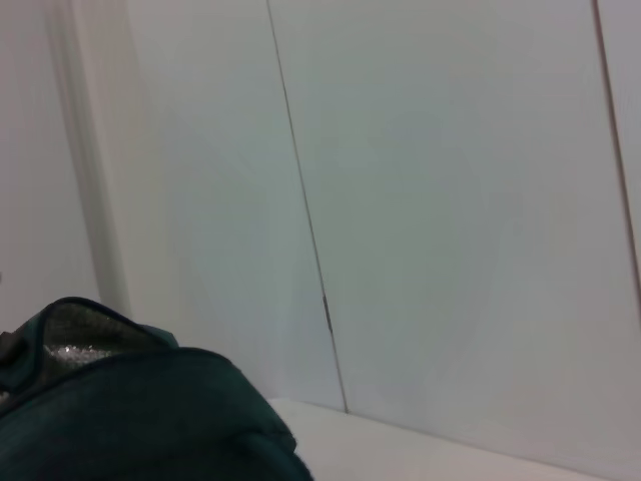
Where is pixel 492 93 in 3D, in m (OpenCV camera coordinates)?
(0.128, -0.115, 0.472)

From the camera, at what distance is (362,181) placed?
0.59 metres

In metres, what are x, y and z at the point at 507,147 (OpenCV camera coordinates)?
(0.141, -0.074, 0.477)

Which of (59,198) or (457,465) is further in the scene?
(59,198)

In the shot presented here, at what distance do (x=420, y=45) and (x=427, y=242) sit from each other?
174 mm

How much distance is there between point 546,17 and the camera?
0.43 meters

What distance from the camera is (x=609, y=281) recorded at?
0.46 m

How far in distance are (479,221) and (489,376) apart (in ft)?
0.51

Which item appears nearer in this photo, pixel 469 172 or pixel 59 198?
pixel 469 172

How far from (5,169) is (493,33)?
1.11 metres

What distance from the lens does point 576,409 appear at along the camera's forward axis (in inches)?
20.46

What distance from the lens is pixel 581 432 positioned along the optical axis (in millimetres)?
525

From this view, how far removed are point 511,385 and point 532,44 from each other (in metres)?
0.30

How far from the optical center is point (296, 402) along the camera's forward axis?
84.7 centimetres

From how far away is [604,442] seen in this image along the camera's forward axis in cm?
51.4

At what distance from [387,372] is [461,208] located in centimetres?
23.6

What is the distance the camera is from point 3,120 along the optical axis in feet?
4.07

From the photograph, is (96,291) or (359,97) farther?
(96,291)

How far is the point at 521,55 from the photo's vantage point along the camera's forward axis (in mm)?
448

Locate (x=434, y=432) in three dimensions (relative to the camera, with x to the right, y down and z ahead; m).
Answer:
(0.116, 0.206, 0.660)

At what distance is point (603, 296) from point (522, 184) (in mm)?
104
